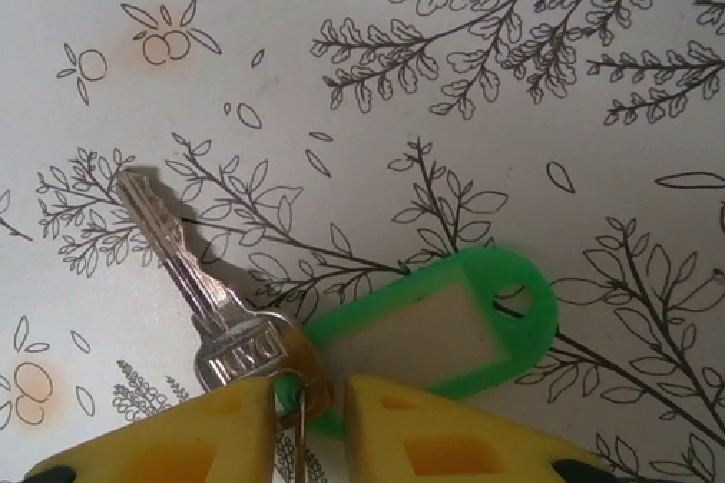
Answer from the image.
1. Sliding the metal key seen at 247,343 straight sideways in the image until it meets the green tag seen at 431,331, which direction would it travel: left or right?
right
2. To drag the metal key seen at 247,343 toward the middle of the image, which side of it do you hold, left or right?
right
